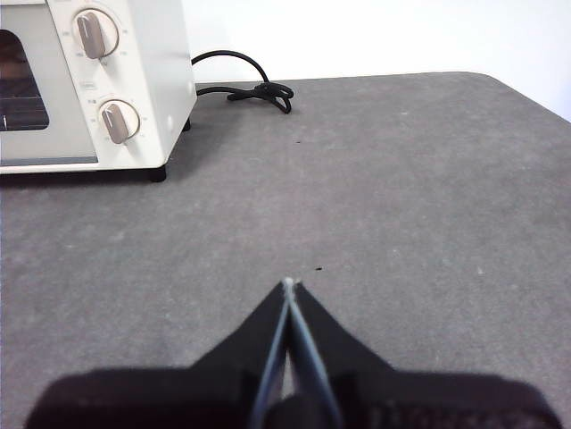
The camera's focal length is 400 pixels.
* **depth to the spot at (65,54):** 34.2 centimetres
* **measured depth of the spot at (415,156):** 47.9 centimetres
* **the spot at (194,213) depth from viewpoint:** 38.8 centimetres
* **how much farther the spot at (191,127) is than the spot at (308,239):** 22.1 centimetres
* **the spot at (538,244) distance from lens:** 33.9 centimetres
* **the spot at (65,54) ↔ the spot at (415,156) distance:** 37.1 centimetres
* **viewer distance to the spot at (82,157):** 39.9 centimetres
